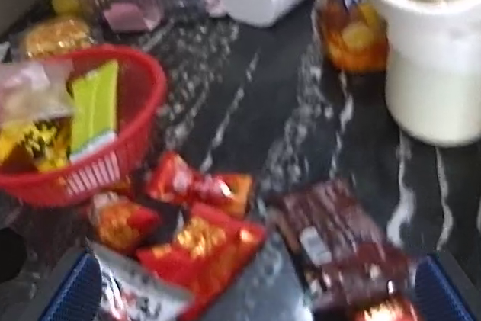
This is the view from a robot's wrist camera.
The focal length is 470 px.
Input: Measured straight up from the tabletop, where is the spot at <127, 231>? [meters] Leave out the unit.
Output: 0.028
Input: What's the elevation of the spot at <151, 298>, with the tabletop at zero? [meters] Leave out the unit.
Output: 0.032
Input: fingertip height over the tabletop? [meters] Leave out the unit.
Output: 0.143
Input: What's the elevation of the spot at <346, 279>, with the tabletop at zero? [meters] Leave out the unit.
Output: 0.032
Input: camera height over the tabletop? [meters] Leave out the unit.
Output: 0.253
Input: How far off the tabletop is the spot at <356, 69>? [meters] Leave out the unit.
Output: 0.000
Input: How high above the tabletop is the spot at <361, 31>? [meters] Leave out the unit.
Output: 0.046
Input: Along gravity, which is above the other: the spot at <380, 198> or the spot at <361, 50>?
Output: spot at <361, 50>
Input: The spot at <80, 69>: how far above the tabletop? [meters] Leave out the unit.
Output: 0.043
